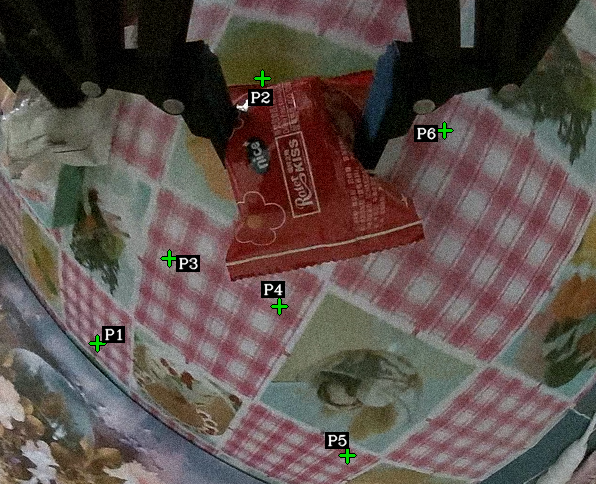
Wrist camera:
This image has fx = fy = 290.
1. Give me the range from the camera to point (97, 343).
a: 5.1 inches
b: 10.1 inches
b
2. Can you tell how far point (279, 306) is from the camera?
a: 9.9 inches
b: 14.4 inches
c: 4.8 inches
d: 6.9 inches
d
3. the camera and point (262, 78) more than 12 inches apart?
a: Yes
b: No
b
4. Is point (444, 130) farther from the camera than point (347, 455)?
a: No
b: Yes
a
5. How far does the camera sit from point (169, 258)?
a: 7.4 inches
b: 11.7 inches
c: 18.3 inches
a
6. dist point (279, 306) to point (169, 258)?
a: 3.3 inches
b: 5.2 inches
a
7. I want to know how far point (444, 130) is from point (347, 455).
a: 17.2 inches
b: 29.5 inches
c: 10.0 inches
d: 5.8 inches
c
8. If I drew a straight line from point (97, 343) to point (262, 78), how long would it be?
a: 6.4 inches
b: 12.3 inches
b
